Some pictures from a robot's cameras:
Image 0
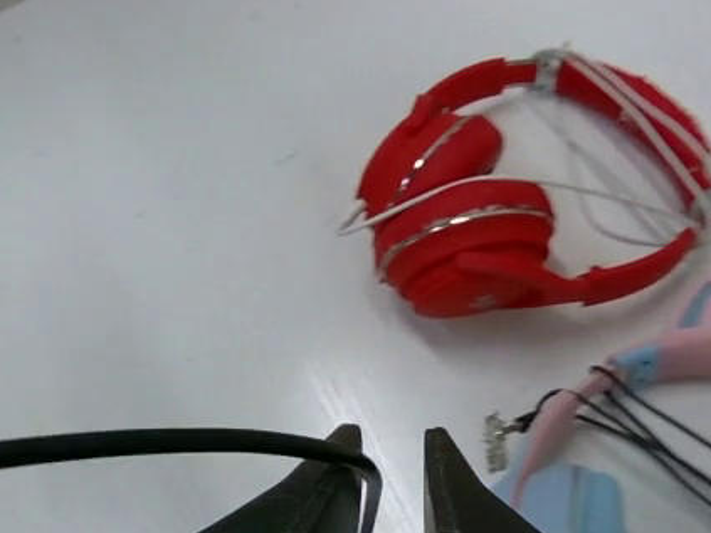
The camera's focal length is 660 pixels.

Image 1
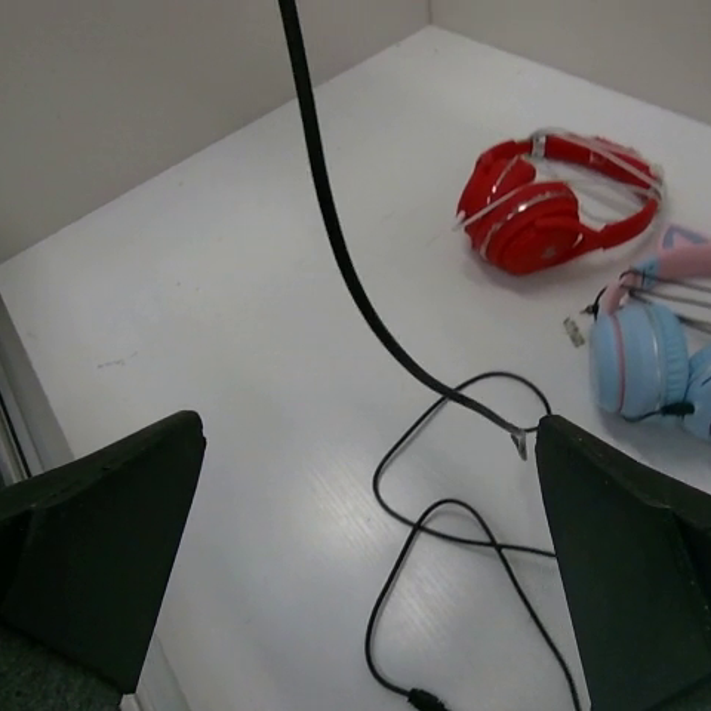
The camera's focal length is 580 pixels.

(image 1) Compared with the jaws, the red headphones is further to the right in the image.
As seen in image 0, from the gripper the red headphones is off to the right.
